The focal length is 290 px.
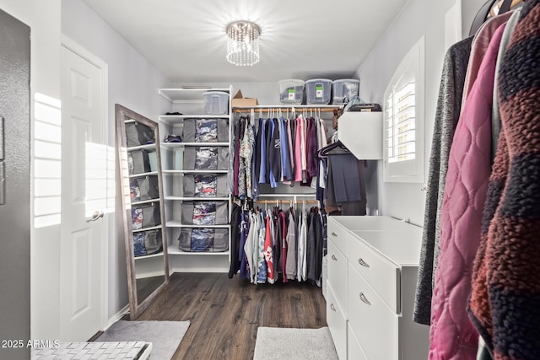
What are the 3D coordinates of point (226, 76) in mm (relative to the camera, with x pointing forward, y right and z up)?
(3551, -540, 1290)

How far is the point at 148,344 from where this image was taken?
3.96 feet

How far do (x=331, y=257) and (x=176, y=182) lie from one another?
244 cm

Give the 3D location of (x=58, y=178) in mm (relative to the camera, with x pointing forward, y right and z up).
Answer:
(918, -680, 5)

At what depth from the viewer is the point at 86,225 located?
214 cm

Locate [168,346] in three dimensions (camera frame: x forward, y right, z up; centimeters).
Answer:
(205, -73, -119)

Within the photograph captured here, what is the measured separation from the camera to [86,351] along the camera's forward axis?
1102mm

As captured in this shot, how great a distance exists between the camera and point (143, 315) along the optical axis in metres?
2.53

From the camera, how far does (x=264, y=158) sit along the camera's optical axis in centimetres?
320

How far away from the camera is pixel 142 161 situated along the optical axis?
9.43 feet

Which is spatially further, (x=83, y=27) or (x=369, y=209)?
(x=369, y=209)

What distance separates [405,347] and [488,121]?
0.89 metres

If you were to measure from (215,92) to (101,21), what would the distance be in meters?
1.29

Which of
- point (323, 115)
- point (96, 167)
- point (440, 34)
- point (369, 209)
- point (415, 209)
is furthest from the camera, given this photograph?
point (323, 115)

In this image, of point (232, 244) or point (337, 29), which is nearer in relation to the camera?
point (337, 29)

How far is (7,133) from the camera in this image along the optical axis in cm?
73

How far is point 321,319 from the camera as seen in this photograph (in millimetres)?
2447

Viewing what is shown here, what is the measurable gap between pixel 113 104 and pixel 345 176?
209cm

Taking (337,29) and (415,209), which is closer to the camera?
(415,209)

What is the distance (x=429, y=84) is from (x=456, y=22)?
75 centimetres

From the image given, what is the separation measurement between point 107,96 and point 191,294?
206 cm

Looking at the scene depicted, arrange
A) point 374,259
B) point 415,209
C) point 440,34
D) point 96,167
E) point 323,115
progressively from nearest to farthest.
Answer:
1. point 374,259
2. point 440,34
3. point 415,209
4. point 96,167
5. point 323,115

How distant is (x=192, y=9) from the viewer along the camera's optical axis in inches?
84.2
